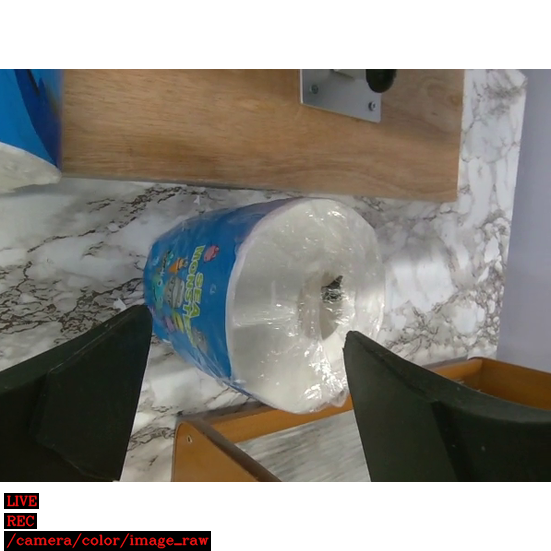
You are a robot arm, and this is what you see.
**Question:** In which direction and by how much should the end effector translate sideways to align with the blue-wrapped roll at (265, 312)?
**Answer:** I'd say 10 mm to the right.

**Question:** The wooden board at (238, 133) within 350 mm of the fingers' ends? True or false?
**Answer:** true

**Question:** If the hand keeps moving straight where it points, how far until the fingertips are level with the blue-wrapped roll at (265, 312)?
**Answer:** 16 mm from the fingertips.

